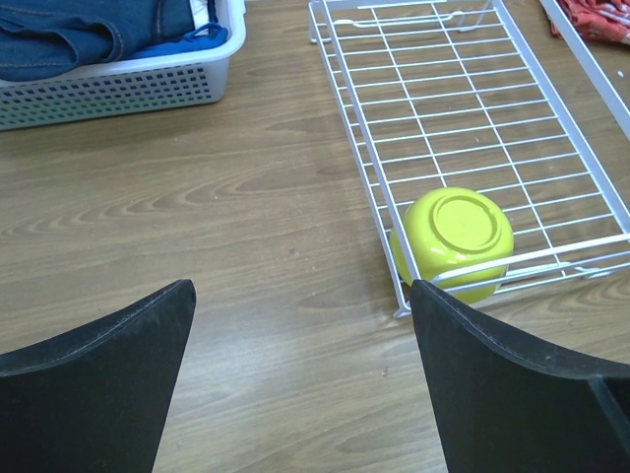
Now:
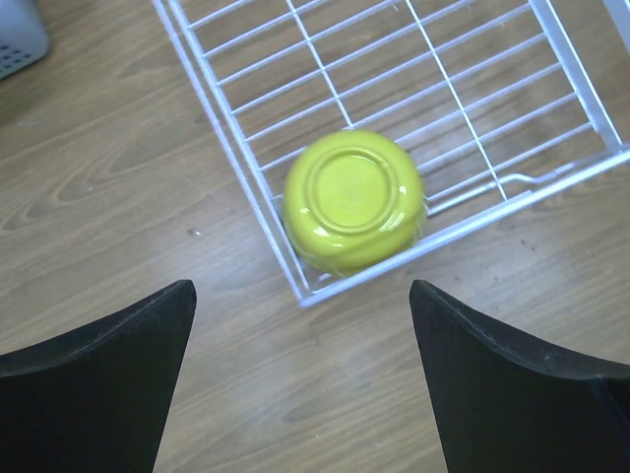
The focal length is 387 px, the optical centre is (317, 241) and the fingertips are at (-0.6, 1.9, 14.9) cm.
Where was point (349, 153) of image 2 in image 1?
[464, 198]
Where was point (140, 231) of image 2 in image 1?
[247, 240]
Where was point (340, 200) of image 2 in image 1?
[455, 228]
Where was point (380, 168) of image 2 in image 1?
[488, 213]
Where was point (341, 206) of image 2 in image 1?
[456, 232]
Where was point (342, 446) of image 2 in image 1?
out of view
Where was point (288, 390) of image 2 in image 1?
[349, 417]
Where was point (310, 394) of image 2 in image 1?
[370, 426]
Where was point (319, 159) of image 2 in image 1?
[442, 197]
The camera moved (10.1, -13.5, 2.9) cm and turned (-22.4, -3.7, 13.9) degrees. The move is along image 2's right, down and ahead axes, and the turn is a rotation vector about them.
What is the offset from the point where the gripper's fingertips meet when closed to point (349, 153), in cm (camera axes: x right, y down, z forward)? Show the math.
Match in image 1: (464, 198)
Lens distortion: small
With the camera's turn undone = (464, 198) rotated by (22.4, 3.7, -13.9) degrees = (481, -21)
Shift in y = -21 - 153 = -174 px
Pixels from centre = -21 - 241 = -262 px
Depth = (focal length * move down - pixels from centre * move ahead) / shift = (387 * (-13.5) - (-262) * 2.9) / (-174) = (-5224.5 - (-759.8)) / (-174) = -4464.7 / (-174) = 25.7 cm
Right of the camera = (x - centre x) * depth / focal length = (349 - 317) * 25.7 / 387 = 2.1 cm
Down from the camera = (y - centre y) * depth / focal length = (153 - 241) * 25.7 / 387 = -5.8 cm
Offset = (right, down, depth) - fingertips = (2.1, -5.8, 25.7) - (-0.6, 1.9, 14.9) = (2.7, -7.7, 10.8) cm
Between the fingers? no
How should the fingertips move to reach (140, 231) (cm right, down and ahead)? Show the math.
Match in image 1: (247, 240)
Lens distortion: small
With the camera's turn undone = (247, 240) rotated by (22.4, 3.7, -13.9) degrees = (251, 98)
Shift in y = 98 - 231 = -133 px
Pixels from centre = 98 - 241 = -143 px
Depth = (focal length * move down - pixels from centre * move ahead) / shift = (387 * (-13.5) - (-143) * 2.9) / (-133) = (-5224.5 - (-414.7)) / (-133) = -4809.8 / (-133) = 36.2 cm
Right of the camera ≈ -16.7 cm
Down from the camera ≈ -0.9 cm
Offset = (right, down, depth) - fingertips = (-16.7, -0.9, 36.2) - (-0.6, 1.9, 14.9) = (-16.1, -2.8, 21.3) cm
Between the fingers? no
